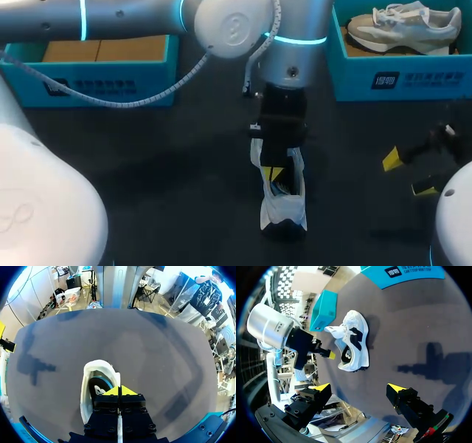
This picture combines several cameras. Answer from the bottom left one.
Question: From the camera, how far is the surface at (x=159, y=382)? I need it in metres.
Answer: 0.236 m.

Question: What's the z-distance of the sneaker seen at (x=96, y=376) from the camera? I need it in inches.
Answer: 5.3 in.

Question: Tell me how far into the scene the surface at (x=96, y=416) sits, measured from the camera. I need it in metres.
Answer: Roughly 0.057 m from the viewpoint.

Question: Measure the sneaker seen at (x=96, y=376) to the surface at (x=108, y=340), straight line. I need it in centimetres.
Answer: That's roughly 16.5 cm.

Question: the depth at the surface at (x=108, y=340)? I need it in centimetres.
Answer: That's 27.7 cm.

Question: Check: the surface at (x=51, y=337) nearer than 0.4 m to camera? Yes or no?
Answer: Yes

